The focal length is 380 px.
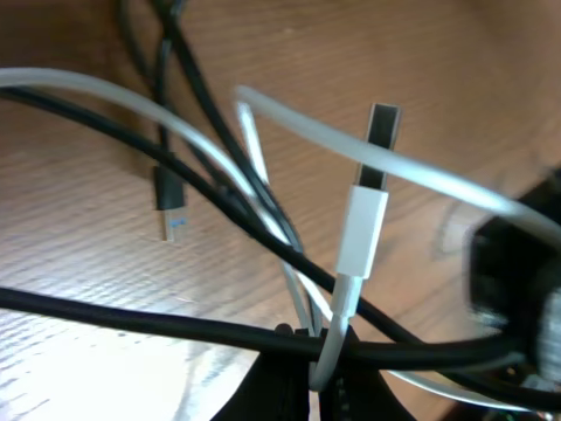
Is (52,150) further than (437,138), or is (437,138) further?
(437,138)

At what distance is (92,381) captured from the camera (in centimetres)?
18.6

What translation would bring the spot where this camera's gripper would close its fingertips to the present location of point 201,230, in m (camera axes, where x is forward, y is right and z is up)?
(0.110, -0.049, 0.023)

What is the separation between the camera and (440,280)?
1.040 feet

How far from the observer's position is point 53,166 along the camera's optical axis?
168 mm

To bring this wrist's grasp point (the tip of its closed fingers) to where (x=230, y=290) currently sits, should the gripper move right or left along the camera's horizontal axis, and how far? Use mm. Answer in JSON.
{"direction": "left", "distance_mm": 35}

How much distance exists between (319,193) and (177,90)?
10.3 cm

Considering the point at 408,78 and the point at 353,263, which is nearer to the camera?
the point at 353,263

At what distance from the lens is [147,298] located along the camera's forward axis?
0.638ft

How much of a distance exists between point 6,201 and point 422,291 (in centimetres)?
27.9

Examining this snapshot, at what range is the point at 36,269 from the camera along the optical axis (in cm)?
17.0

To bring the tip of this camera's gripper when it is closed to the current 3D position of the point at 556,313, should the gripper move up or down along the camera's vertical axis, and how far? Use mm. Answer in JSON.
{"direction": "up", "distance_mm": 21}

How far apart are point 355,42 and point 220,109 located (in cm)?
10.5

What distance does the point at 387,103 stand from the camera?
26.2 centimetres

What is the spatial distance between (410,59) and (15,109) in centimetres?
23.9

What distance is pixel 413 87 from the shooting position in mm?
273

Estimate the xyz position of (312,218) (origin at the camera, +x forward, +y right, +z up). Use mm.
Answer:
(240, 21, -5)

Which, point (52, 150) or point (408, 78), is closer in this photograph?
point (52, 150)

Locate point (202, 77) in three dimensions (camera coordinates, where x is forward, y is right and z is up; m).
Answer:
(0.195, -0.039, 0.067)

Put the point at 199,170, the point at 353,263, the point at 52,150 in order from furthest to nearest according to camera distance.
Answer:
the point at 199,170
the point at 52,150
the point at 353,263

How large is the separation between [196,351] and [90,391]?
5.1 cm

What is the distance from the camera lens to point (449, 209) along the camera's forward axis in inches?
12.31

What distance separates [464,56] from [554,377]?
319 mm

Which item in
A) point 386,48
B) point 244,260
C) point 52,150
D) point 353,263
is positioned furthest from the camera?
point 386,48

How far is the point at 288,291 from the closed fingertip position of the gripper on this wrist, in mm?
143

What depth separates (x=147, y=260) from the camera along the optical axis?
0.192 metres

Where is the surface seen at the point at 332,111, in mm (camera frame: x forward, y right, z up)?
(239, 33, 63)
